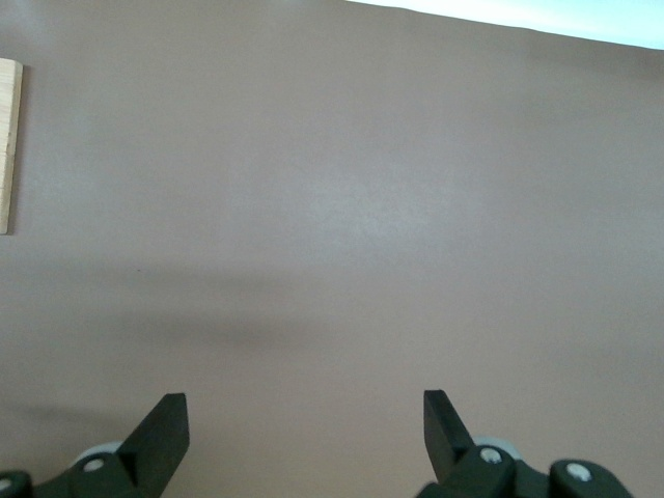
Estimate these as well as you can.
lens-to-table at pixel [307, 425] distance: 60.2 cm
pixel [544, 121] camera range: 61.5 cm
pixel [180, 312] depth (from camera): 58.3 cm
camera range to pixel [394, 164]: 60.0 cm
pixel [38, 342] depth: 56.8 cm
